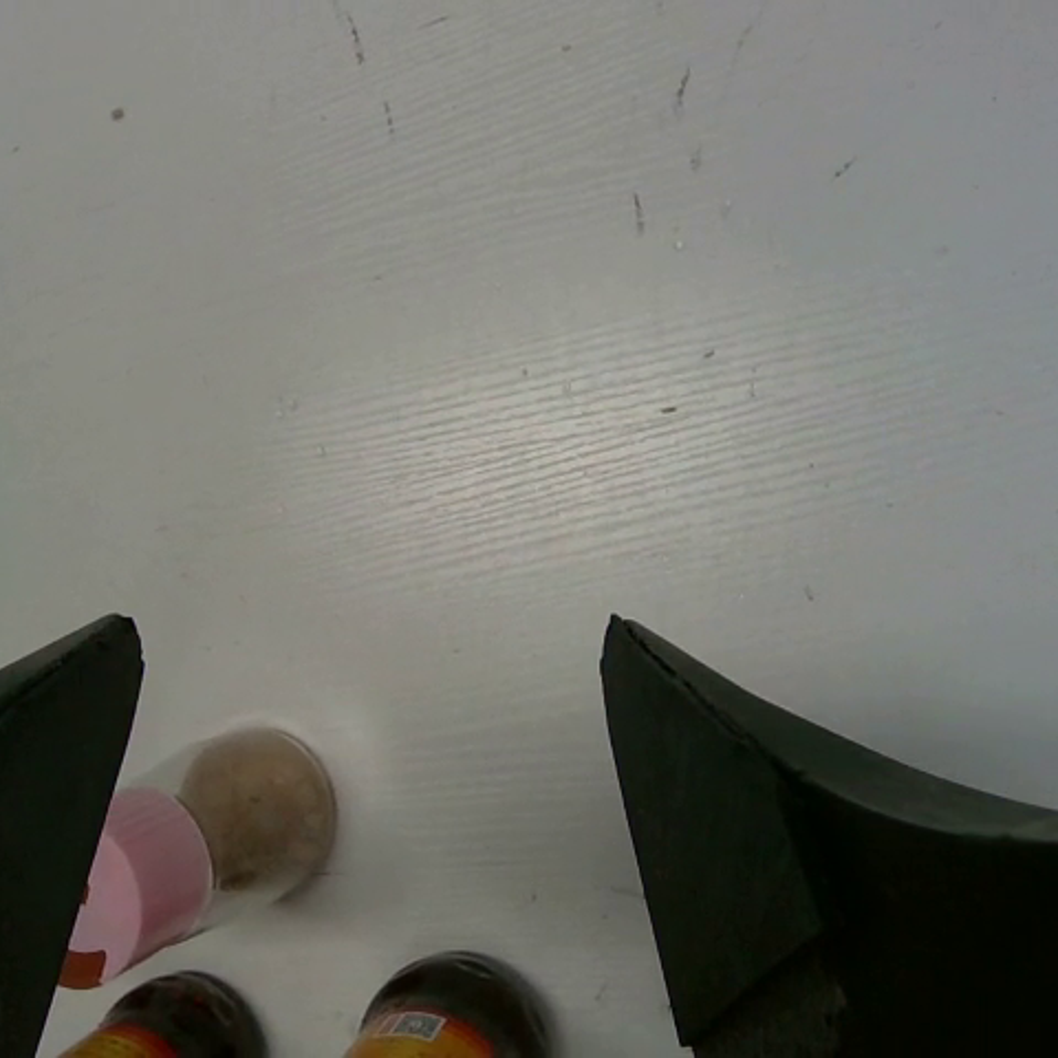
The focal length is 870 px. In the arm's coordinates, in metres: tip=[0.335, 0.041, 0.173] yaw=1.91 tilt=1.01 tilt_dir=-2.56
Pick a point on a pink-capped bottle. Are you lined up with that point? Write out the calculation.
Pink-capped bottle: at (197, 838)
Going straight down, the gripper lands at: (550, 627)
Offset right in the picture ≈ -0.089 m
Offset up in the picture ≈ -0.063 m
Picture right, in the arm's axes = (cos(yaw), sin(yaw)) = (cos(1.91), sin(1.91)) = (-0.333, 0.943)
Picture up, in the arm's axes = (-sin(yaw), cos(yaw)) = (-0.943, -0.333)
Move = offset right * picture right + offset up * picture up = -0.089 * (-0.333, 0.943) + (-0.063) * (-0.943, -0.333) = (0.089, -0.063) m
Goal = tip + move = (0.335, 0.041) + (0.089, -0.063) = (0.424, -0.022) m
Length of the move = sqrt(0.089^2 + (-0.063)^2) = 0.109 m
Lined up (within 0.02 m)? 0.109 >= 0.02, so no
